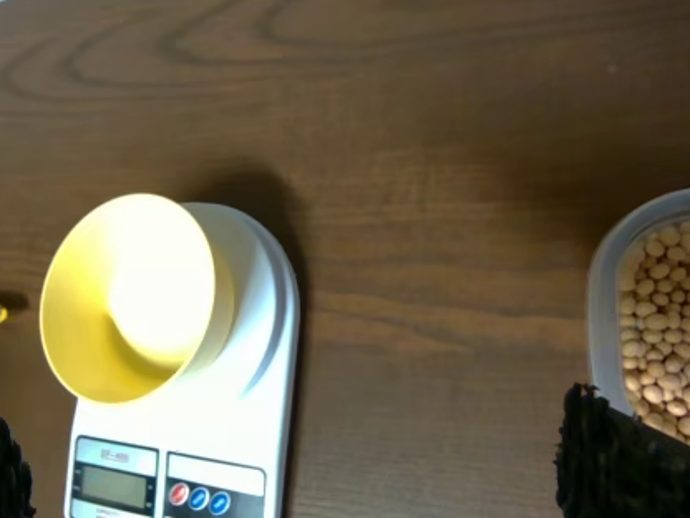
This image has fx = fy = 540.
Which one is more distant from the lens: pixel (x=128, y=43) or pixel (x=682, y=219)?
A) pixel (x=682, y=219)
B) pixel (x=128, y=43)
B)
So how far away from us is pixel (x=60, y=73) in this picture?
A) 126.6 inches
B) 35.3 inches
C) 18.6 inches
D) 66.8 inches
C)
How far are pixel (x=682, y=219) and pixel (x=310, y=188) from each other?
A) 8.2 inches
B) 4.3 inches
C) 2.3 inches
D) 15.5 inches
A)
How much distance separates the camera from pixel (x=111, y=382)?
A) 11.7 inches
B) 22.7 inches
A)
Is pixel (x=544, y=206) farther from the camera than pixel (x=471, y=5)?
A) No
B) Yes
A)
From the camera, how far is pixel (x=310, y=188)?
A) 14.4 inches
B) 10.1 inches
A)
